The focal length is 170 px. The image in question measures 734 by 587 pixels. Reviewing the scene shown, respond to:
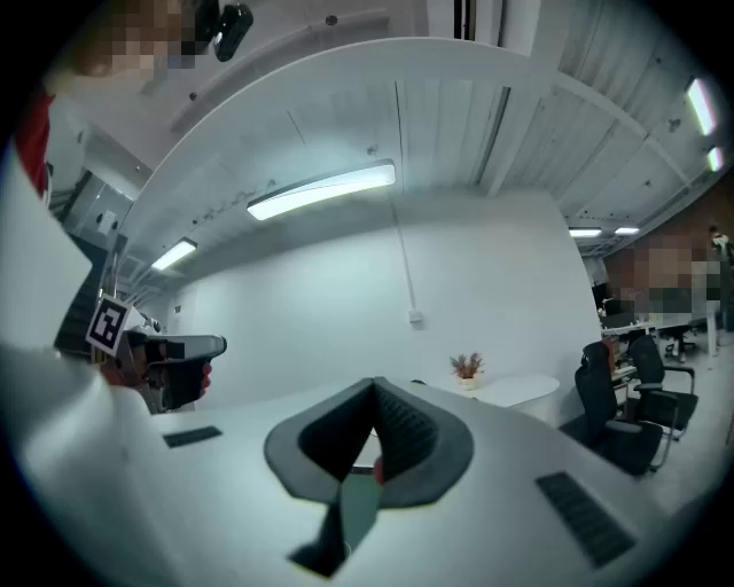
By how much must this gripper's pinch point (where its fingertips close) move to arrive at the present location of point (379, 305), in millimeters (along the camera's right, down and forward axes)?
(59, 59, 1334)

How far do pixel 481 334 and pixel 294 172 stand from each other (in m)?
2.120

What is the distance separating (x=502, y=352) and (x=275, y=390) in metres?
2.042

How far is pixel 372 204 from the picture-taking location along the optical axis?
5.666 feet

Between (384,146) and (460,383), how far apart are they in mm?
2001

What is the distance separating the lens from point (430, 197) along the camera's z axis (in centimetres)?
163.6

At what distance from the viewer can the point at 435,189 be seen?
165.6 centimetres

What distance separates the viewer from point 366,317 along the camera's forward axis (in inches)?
56.42

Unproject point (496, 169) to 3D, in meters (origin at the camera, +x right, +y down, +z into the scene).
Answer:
(1.160, -1.162, 1.214)

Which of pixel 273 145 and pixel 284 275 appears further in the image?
pixel 284 275

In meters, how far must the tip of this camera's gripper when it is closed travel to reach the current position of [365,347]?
1.327

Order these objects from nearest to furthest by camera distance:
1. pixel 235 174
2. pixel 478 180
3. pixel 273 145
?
1. pixel 273 145
2. pixel 235 174
3. pixel 478 180

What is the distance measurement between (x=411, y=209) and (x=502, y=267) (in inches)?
41.12

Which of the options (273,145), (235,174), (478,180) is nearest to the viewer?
(273,145)

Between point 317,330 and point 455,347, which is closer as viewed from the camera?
point 455,347

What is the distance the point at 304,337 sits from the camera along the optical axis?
147.9cm

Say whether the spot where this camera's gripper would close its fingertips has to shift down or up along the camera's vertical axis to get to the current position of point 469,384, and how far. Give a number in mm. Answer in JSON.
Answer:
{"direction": "down", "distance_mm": 583}

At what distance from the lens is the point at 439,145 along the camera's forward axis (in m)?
1.151

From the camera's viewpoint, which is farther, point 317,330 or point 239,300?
point 239,300

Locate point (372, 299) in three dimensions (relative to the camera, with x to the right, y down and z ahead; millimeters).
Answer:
(-5, 64, 1463)

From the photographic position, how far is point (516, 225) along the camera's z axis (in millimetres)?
1406

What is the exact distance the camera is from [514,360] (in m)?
1.130

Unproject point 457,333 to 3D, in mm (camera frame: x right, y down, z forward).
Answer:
(670, 326, 1278)

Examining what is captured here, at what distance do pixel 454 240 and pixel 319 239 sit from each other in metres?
1.343

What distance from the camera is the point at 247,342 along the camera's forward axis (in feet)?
5.153

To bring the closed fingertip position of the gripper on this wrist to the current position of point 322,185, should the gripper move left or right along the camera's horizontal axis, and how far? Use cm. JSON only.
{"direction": "left", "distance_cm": 35.1}

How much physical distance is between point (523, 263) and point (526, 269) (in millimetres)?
73
